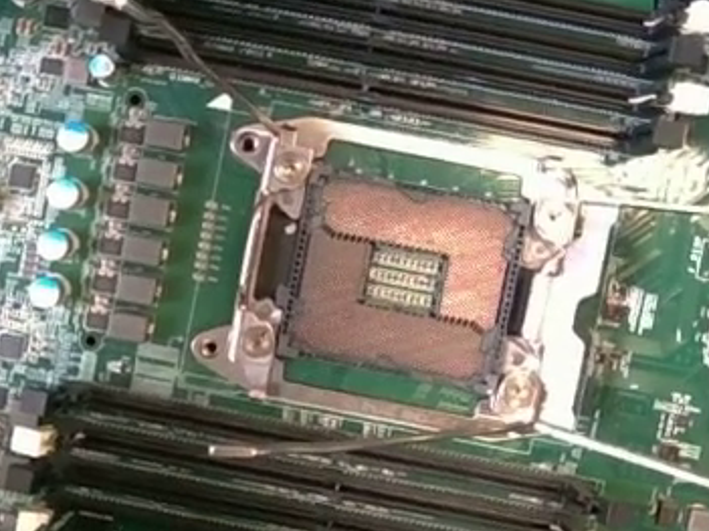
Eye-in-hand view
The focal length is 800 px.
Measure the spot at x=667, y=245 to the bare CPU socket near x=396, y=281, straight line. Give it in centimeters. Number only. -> 7.4
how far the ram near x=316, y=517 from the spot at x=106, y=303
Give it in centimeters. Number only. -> 8.1
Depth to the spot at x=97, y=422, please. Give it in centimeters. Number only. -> 21.1
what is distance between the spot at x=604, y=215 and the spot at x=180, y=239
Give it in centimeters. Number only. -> 11.0
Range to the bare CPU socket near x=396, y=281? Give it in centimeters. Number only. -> 21.6
